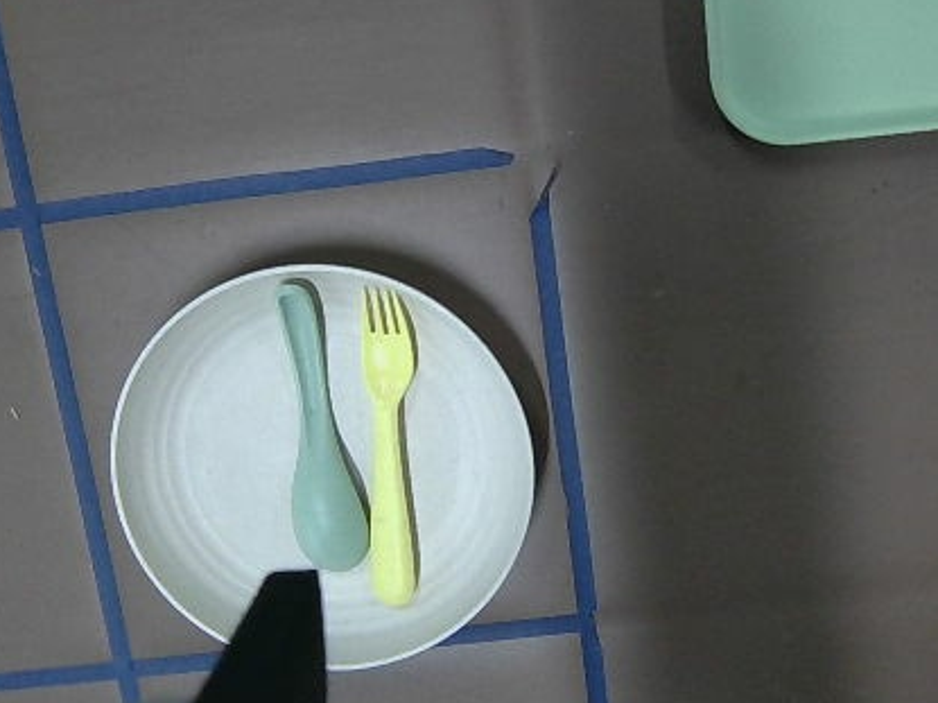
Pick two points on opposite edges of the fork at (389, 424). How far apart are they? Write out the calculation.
True size ≈ 15.7 cm
Endpoints: (388, 290), (391, 604)
Apparent size = √((391 − 388)² + (604 − 290)²) = 314 px
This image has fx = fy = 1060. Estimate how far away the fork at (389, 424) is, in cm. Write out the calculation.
Distance from the camera = focal length × true size ÷ apparent size = 1060 × 15.7 ÷ 314 = 53.0 cm
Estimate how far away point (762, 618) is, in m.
0.536
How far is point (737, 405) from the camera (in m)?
0.514
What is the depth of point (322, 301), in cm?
50.5
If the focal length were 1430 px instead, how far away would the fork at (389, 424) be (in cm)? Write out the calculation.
Distance from the camera = focal length × true size ÷ apparent size = 1430 × 15.7 ÷ 314 = 71.5 cm
